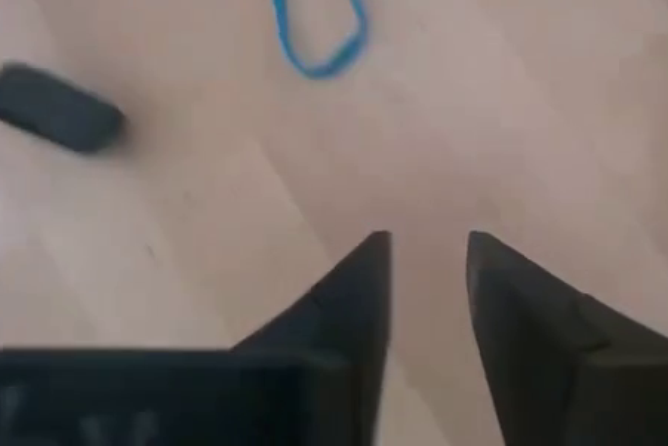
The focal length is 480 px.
Q1. How far is the small dark block from me, looking through this camera? Use a full sentence.
A1. The range from the camera to the small dark block is 170 mm.

Q2. sideways and vertical correction to aim the gripper at the small dark block? Use a full sentence.
A2. The in-plane displacement between the gripper axis and the small dark block amounts to 128 mm to the left and 20 mm up.

